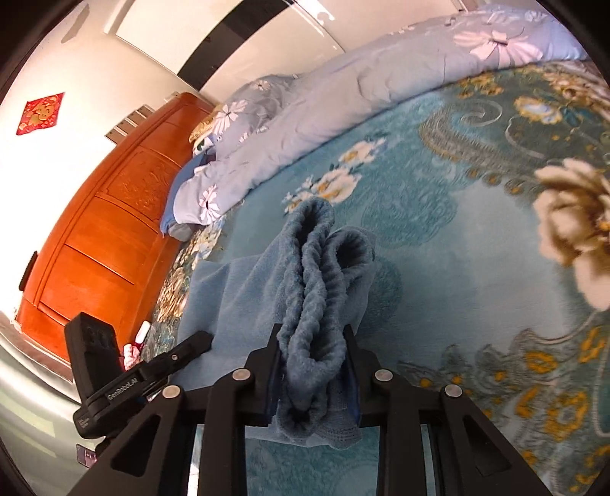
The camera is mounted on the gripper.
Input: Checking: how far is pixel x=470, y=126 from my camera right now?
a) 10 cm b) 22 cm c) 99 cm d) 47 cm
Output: b
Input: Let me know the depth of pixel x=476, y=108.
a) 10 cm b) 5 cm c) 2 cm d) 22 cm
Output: d
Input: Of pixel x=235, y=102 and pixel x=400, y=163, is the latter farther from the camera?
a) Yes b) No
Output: b
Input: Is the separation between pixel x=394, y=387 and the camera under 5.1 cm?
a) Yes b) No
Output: b
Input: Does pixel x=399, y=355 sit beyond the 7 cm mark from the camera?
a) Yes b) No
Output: a
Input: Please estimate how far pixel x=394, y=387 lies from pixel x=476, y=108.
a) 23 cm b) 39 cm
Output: b
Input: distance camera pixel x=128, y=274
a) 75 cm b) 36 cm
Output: a
